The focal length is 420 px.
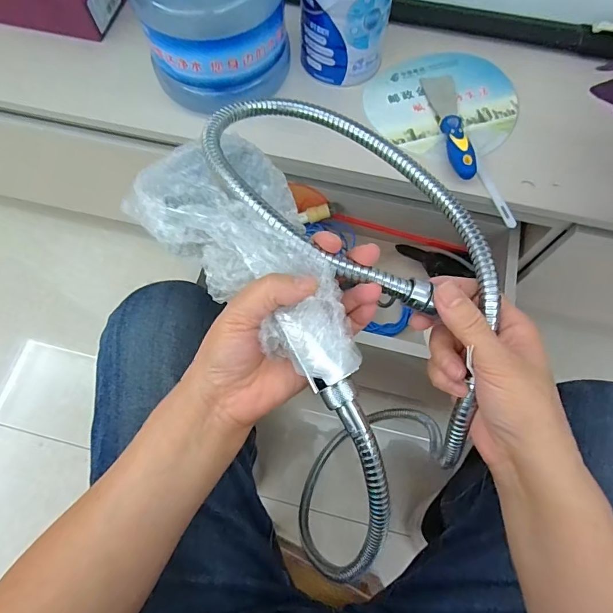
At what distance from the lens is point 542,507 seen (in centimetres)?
24.0

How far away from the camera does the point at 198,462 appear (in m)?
0.269

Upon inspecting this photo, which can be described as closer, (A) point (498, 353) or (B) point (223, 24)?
(A) point (498, 353)

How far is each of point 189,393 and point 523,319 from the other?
217 millimetres

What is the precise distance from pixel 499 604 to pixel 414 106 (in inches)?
24.20

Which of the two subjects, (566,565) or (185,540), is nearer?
(566,565)

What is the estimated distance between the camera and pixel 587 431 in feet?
1.160

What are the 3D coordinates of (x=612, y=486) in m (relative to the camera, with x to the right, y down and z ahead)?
(0.237, 0.139, 0.327)

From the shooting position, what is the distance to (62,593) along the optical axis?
24.1 cm

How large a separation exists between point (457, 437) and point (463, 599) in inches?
7.05

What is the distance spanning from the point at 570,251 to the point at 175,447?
0.942 metres

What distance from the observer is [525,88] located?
0.641 m

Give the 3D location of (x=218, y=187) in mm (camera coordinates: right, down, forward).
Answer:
(-59, -80, 285)

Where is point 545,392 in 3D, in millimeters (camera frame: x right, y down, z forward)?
(135, 48, 237)

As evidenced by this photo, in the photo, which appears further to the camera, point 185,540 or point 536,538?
point 185,540

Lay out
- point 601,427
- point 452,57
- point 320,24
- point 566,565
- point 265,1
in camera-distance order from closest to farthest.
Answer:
point 566,565, point 601,427, point 265,1, point 320,24, point 452,57

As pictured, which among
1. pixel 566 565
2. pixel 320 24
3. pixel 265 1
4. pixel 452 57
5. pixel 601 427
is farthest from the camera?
pixel 452 57

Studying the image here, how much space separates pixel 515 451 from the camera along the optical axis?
24.4cm

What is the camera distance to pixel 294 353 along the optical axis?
0.247 metres

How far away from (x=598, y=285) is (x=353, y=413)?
86.7cm

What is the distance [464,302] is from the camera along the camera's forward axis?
0.251 m

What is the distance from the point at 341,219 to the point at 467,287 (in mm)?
519

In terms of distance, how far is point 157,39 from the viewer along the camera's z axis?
0.534m
